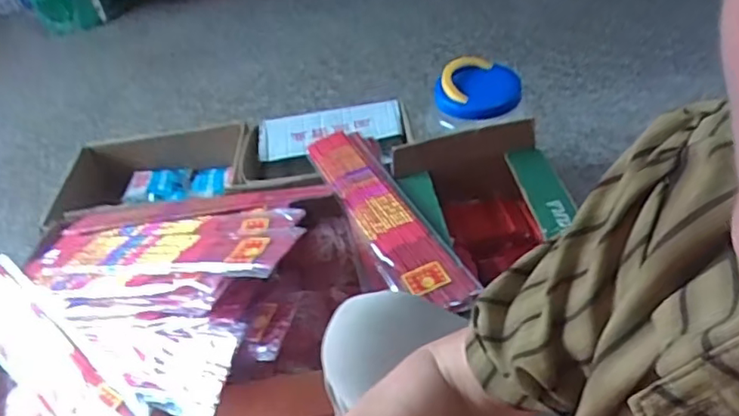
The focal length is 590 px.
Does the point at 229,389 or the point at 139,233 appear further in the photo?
the point at 139,233

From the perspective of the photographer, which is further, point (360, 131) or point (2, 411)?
point (360, 131)

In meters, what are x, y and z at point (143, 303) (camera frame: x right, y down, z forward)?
(-0.303, 0.129, 0.789)

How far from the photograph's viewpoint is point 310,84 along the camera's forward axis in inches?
54.20

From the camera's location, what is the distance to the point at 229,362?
2.347 feet

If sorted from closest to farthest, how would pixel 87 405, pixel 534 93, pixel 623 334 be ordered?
1. pixel 623 334
2. pixel 87 405
3. pixel 534 93

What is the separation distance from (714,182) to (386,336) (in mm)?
330

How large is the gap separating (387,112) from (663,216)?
91.6cm

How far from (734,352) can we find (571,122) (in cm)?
130.5

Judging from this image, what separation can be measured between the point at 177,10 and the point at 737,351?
1562 mm

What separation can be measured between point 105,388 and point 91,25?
1364 millimetres

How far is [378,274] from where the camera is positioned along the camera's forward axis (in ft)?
2.925

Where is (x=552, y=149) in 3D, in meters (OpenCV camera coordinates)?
(0.417, -0.133, 1.336)

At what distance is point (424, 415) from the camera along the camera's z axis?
14.09 inches

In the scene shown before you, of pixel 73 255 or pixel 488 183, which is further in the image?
pixel 488 183

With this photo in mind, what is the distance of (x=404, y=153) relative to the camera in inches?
37.13

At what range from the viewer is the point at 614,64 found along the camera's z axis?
161.0cm

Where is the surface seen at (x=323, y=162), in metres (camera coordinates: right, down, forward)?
(-0.077, -0.075, 0.984)

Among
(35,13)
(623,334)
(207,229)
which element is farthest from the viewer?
(35,13)

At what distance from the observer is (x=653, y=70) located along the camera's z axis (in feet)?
5.231

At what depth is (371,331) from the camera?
52.0cm

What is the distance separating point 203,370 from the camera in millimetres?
719

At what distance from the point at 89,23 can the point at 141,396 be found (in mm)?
1408
